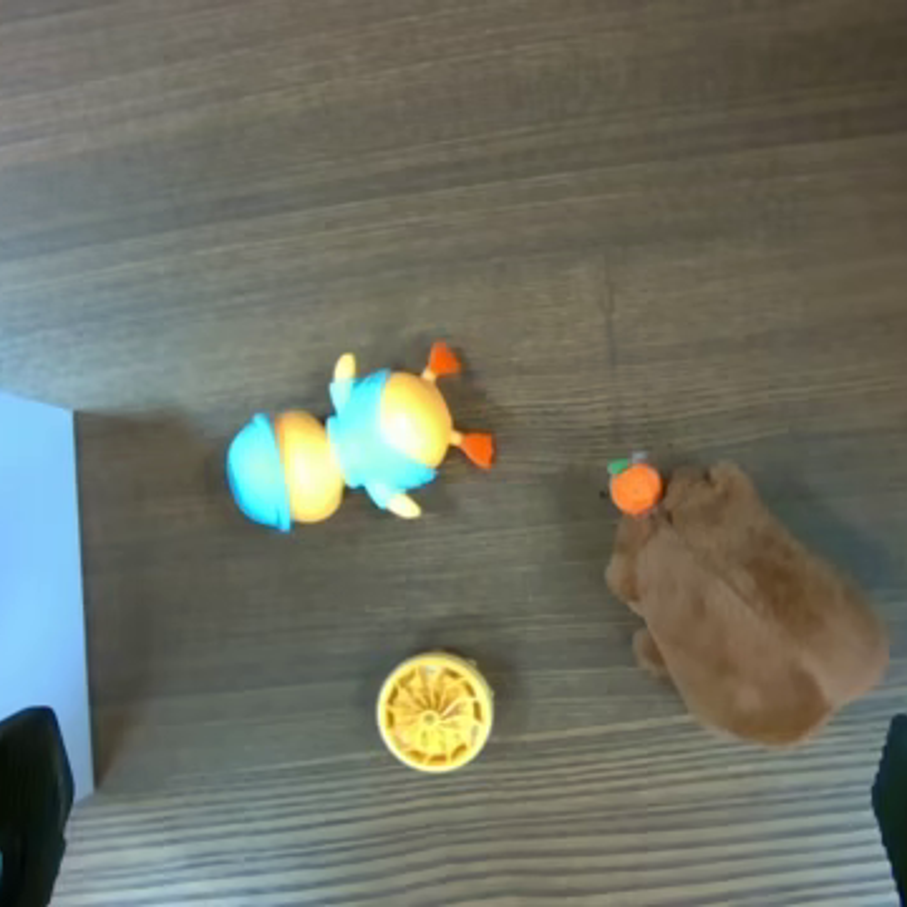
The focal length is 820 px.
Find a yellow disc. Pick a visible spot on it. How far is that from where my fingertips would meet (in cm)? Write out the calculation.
Where the fingertips would meet: at (476, 751), depth ~ 9.5 cm
Yellow disc: at (432, 714), depth ~ 35.9 cm
Ahead = object depth - fingertip depth = 35.9 - 9.5 = 26.4 cm
Right of the fingertips ~ -2.0 cm
Down from the fingertips ~ 8.1 cm
Distance = sqrt(ahead**2 + right**2 + down**2) = sqrt(26.4**2 + (-2.0)**2 + 8.1**2) = 27.7 cm
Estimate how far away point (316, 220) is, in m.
0.42
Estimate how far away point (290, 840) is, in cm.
38.5
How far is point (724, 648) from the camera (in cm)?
30.0
